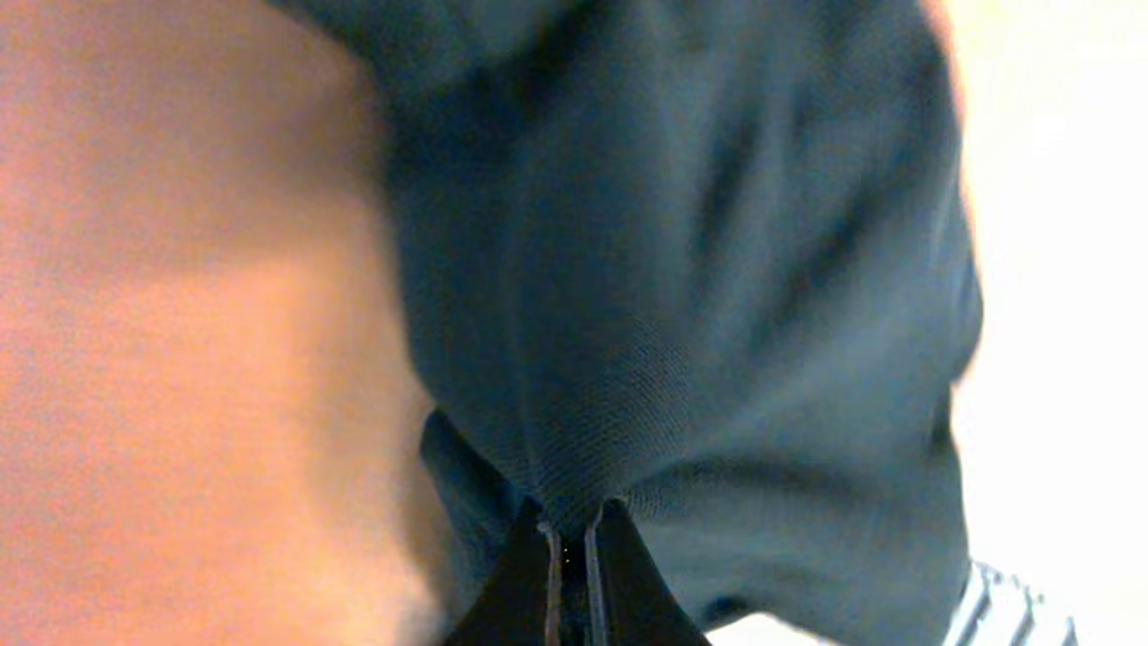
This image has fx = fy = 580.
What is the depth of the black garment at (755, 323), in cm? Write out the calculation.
Physical size ≈ 23.5 cm
Edges: (409, 323), (978, 323)
Size in pixels = 978 − 409 = 569 px
Distance = focal length × physical size / size in pixels = 580 × 23.5 / 569 = 24.0 cm
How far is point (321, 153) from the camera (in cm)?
22.9
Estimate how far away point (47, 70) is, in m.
0.223
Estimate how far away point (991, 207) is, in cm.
23.7
